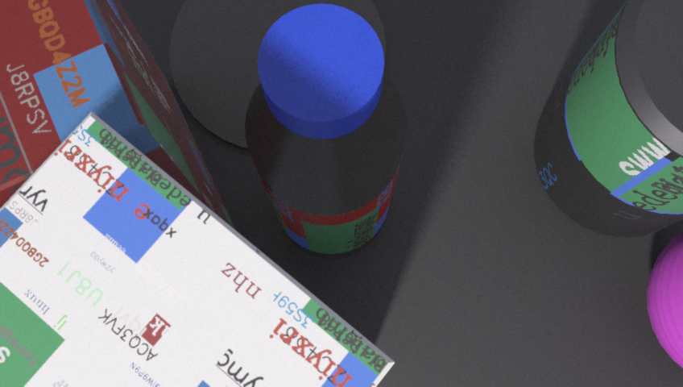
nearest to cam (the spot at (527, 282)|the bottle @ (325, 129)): bottle @ (325, 129)
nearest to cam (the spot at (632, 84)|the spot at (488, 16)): spot at (632, 84)
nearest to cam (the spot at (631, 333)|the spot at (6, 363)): spot at (6, 363)
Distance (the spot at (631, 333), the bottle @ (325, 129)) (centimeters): 20
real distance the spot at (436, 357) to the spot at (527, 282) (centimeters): 5
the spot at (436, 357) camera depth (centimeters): 31
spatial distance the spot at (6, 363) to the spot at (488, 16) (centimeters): 28
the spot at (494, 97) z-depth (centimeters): 34
